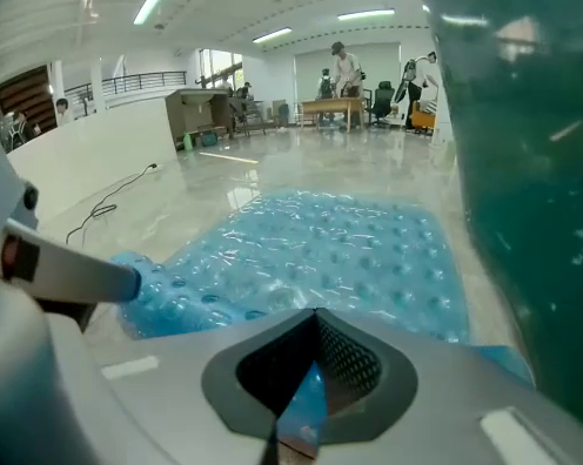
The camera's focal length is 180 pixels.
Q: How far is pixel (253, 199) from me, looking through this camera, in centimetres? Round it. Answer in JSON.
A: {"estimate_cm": 42}
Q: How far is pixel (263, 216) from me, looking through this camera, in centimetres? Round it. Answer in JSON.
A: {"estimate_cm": 34}
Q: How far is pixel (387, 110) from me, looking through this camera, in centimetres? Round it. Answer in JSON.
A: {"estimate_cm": 293}
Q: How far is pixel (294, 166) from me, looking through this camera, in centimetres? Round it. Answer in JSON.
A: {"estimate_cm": 64}
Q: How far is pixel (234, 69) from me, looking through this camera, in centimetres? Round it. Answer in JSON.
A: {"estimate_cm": 418}
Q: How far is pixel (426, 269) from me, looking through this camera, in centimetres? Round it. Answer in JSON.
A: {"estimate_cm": 18}
